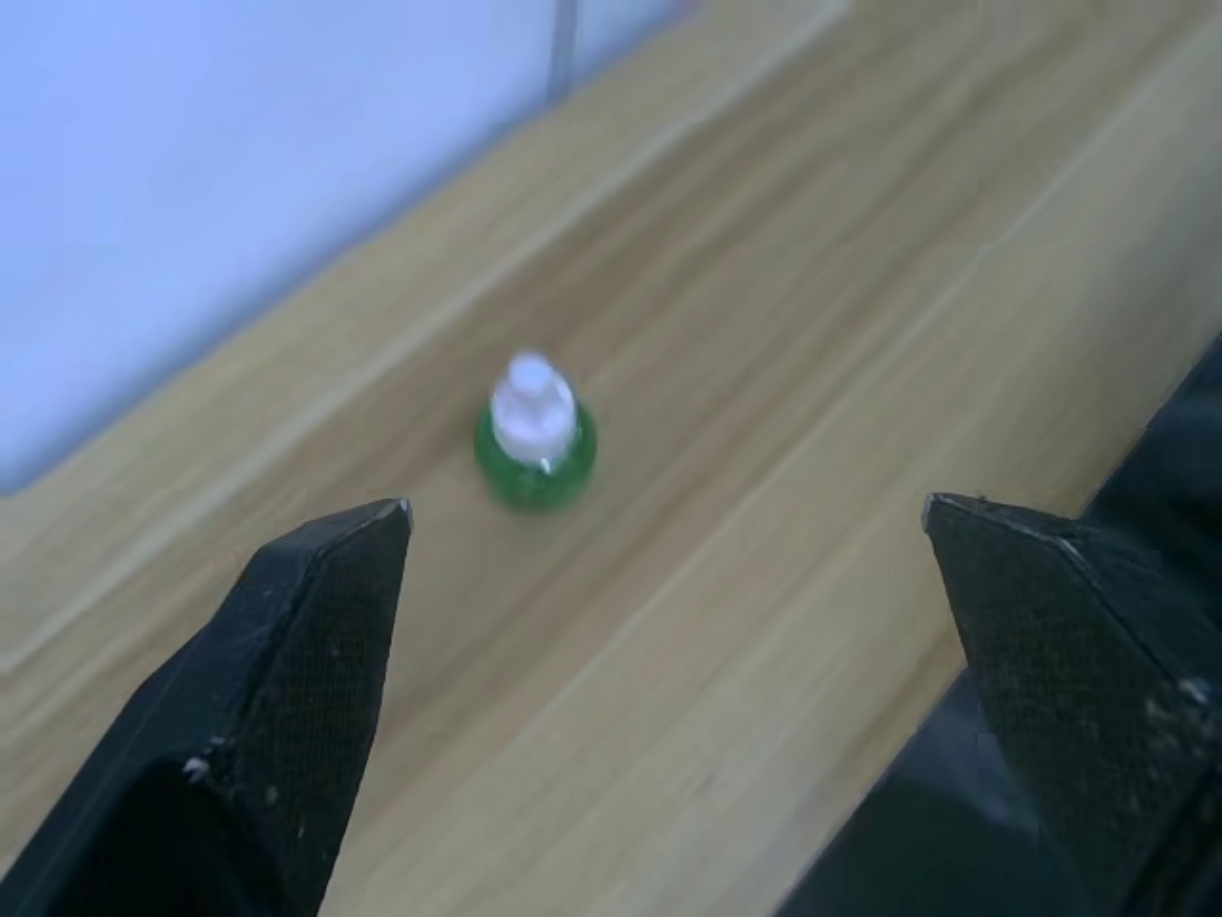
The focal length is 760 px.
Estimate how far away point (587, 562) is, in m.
0.310
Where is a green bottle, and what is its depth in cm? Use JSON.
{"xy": [537, 444], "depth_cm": 28.6}
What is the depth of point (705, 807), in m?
0.279
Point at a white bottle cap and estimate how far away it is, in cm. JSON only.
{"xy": [531, 400], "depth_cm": 26.9}
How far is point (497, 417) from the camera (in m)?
0.286
